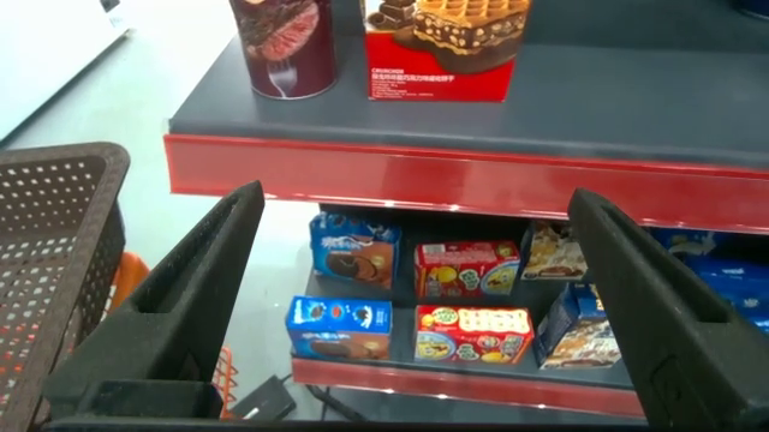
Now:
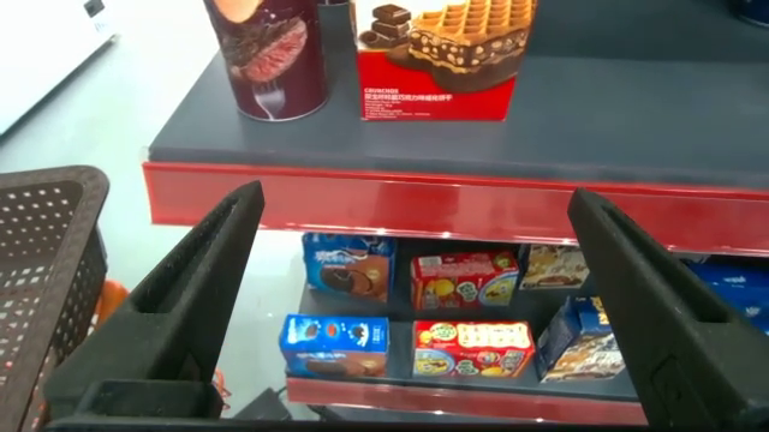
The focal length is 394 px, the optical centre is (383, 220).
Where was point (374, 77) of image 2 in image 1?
[381, 57]
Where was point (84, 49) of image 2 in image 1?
[100, 44]
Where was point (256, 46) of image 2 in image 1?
[271, 26]
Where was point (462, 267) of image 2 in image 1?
[464, 255]
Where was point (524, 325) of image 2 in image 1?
[524, 312]
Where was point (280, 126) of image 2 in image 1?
[292, 104]
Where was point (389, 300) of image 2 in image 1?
[393, 286]
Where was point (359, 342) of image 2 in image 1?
[363, 324]
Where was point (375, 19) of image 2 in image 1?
[382, 2]
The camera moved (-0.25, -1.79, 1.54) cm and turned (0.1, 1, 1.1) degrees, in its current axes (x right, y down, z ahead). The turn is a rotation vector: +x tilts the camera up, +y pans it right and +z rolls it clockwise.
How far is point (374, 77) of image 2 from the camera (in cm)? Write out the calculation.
In image 1: (381, 57)
Lens distortion: small
Corrected for the turn = (381, 57) rotated by (-0.1, -1, -1.1) degrees = (371, 58)
Disparity in y = 58 - 77 = -19 px
Pixels from centre = 58 - 220 = -162 px
Depth = (focal length · move down - pixels from centre · move ahead) / disparity = (394 · (-1.79) - (-162) · 1.54) / (-19) = (-705.26 - (-249.48)) / (-19) = -455.78 / (-19) = 24.0 cm
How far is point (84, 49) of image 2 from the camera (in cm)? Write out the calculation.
In image 1: (100, 44)
Lens distortion: small
Corrected for the turn = (100, 44) rotated by (-0.1, -1, -1.1) degrees = (86, 48)
Disparity in x = 86 - 84 = 2 px, too small to triangulate
Estimated depth ≈ 217.3 cm
